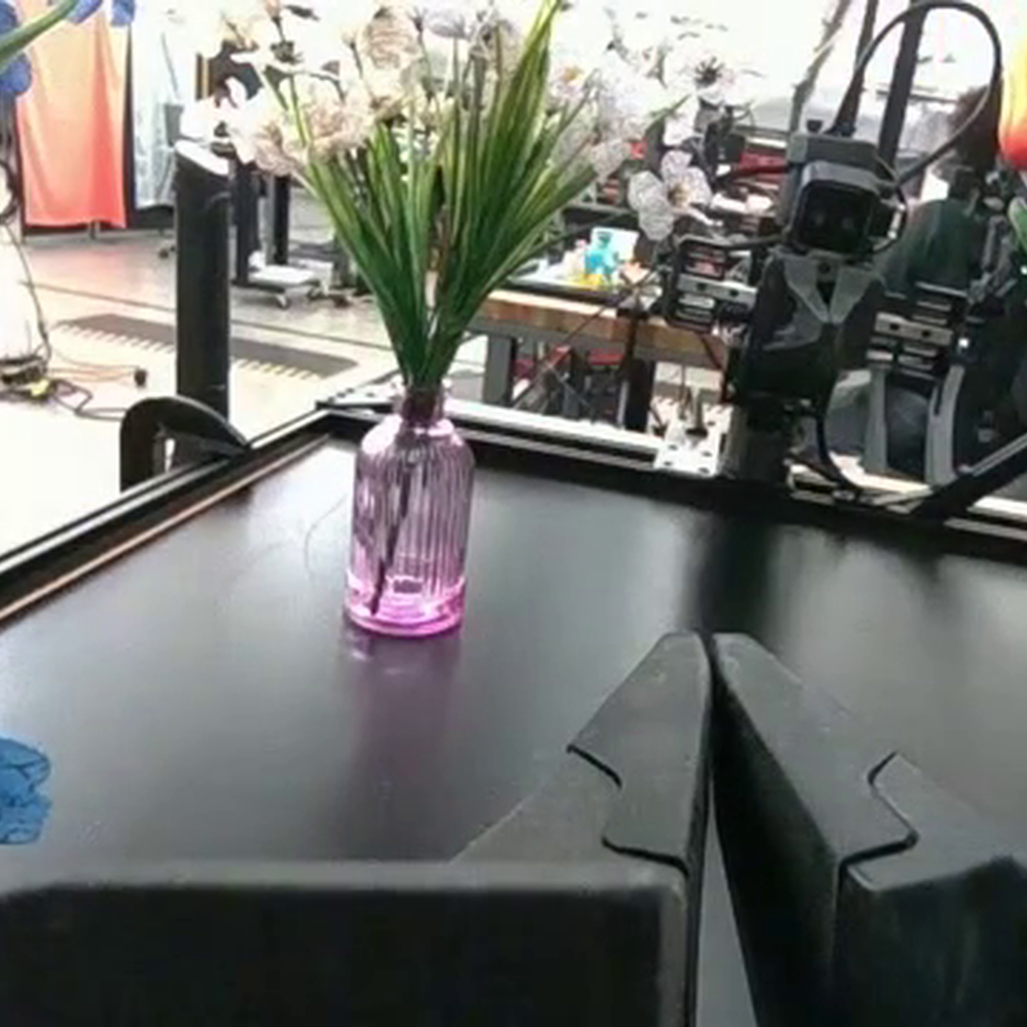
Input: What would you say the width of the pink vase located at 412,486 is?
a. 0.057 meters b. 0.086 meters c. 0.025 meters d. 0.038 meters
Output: a
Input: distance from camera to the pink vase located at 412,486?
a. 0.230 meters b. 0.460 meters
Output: b
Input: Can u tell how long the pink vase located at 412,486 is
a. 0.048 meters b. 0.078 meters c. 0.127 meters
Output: c
